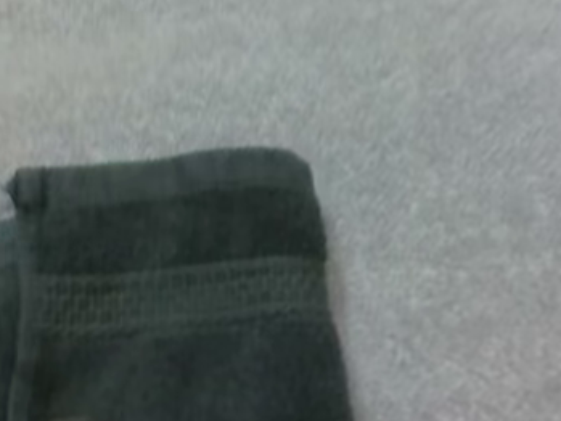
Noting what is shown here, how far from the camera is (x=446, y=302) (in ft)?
1.299

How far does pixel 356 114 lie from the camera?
0.436 meters

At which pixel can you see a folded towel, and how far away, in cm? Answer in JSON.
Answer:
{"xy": [176, 362], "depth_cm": 37.5}

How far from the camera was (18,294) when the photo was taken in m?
0.384

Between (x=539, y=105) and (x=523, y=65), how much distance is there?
0.85 inches

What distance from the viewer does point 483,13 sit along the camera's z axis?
45.1cm

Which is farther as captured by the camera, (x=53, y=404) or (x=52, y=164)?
(x=52, y=164)

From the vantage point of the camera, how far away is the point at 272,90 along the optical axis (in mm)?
444

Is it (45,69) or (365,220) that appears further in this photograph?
(45,69)

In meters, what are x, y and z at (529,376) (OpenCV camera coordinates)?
(0.098, 0.066, 0.380)

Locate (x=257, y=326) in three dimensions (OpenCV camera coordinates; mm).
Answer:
(-9, 45, 376)

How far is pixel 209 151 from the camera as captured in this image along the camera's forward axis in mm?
396

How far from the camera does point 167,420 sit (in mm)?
365

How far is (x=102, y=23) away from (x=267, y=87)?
8.6cm

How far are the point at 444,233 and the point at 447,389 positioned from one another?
0.220 ft

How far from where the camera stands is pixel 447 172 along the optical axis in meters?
0.420

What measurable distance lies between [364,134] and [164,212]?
0.319 feet

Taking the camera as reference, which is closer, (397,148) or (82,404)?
(82,404)
